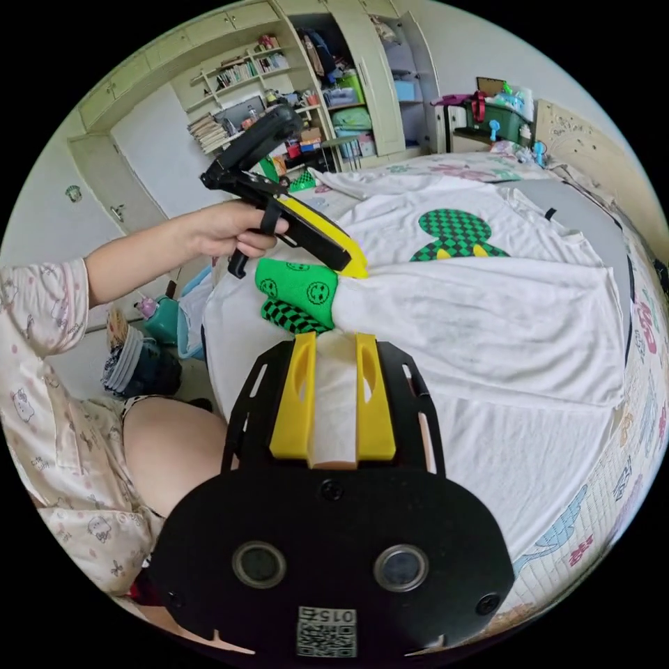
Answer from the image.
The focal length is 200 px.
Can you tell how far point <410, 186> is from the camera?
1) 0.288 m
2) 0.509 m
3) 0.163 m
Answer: 2)
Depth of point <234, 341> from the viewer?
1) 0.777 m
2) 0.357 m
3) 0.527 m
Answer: 2)
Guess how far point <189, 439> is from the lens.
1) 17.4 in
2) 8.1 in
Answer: 2)
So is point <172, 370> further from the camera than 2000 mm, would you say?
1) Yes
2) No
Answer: 2)
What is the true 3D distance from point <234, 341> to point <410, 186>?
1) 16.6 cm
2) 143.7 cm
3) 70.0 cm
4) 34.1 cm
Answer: 3)
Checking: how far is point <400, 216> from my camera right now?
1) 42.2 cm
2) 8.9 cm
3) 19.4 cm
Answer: 1)
